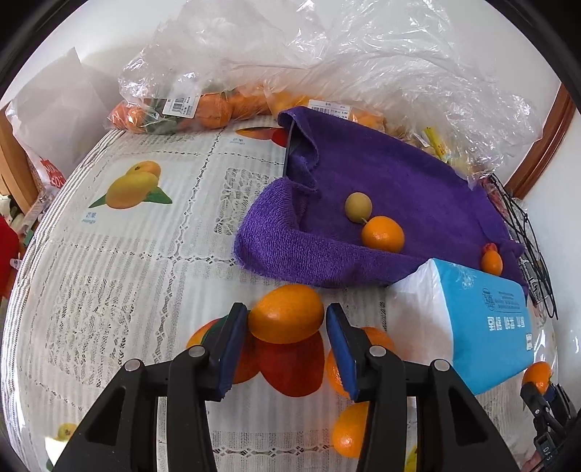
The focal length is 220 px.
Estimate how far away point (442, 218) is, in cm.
22.8
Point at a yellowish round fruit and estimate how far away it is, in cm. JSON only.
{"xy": [358, 206], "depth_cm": 17.0}
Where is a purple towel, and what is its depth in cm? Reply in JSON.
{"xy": [381, 189], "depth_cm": 22.3}
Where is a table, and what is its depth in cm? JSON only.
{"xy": [120, 276], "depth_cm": 12.2}
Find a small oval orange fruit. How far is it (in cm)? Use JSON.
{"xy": [286, 314], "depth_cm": 10.3}
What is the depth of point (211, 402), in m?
0.097
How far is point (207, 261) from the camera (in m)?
0.142
